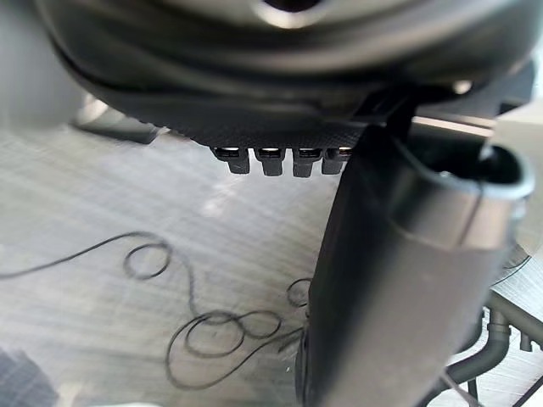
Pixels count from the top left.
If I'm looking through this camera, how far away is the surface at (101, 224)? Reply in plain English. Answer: The surface at (101, 224) sits about 58.8cm away.
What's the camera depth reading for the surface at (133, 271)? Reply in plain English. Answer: It's about 65.7cm away.
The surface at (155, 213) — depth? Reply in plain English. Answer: I'd say 62.1cm.
